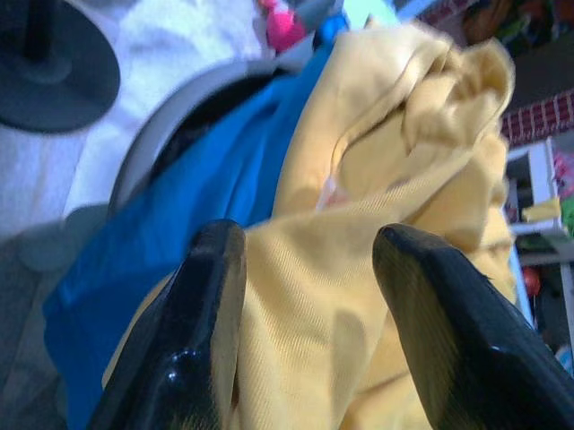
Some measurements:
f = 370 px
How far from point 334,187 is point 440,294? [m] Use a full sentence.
A string stretched from point 440,294 to point 334,187 would measure 0.105 metres.
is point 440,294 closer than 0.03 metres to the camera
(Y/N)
N
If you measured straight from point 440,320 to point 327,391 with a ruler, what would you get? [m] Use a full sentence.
The estimated distance from point 327,391 to point 440,320 is 0.065 metres.
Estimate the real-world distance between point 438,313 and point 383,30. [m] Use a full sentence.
A string stretched from point 438,313 to point 383,30 would measure 0.186 metres.
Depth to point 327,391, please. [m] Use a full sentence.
Looking through the camera, point 327,391 is about 0.117 metres away.
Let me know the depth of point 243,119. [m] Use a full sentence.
The distance between the camera and point 243,119 comes out to 0.190 metres.
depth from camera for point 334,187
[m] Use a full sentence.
In this image, the depth of point 334,187 is roughly 0.168 metres.
